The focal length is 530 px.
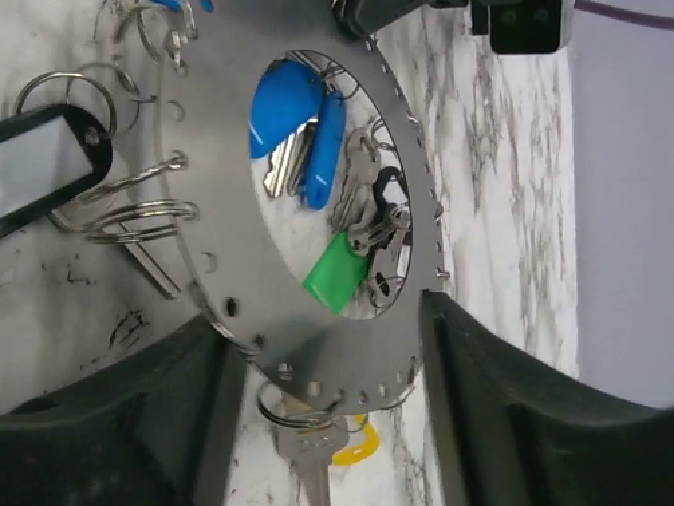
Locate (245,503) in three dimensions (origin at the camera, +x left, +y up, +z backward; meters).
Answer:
(0.030, -0.084, -0.179)

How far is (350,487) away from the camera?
8.98 inches

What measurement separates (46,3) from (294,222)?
105mm

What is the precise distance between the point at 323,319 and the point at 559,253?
47.5cm

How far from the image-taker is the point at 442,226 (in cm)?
31.4

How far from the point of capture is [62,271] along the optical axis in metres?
0.132

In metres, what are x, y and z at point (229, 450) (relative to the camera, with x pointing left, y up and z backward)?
(0.025, -0.046, -0.125)

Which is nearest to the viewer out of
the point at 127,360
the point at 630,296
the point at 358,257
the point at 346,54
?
the point at 127,360

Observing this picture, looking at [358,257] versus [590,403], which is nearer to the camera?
[590,403]

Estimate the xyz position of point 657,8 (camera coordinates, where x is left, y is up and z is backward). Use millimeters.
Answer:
(-388, 296, -604)

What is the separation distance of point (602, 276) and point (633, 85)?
0.236 m

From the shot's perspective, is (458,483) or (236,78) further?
(236,78)

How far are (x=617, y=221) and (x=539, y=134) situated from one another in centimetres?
19.1

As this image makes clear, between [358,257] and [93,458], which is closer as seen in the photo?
[93,458]

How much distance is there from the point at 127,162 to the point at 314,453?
0.127m

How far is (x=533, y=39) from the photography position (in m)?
0.289

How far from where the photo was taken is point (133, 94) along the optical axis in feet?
0.488

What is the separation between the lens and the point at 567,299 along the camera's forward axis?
574mm

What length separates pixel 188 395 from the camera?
0.097m

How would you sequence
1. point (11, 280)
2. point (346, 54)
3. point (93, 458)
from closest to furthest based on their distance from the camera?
point (93, 458)
point (11, 280)
point (346, 54)

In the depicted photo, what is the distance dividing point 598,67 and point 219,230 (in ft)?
2.199

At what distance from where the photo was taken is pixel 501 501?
73 mm

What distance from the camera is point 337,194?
0.227 m
